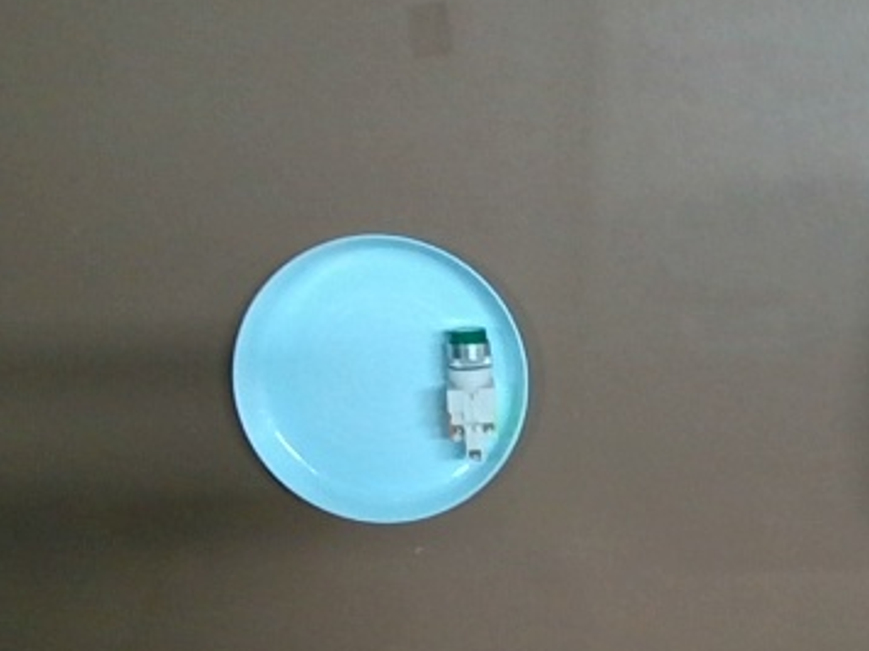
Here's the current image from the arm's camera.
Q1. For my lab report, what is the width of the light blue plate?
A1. 18.4 centimetres

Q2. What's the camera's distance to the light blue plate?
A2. 60.4 centimetres

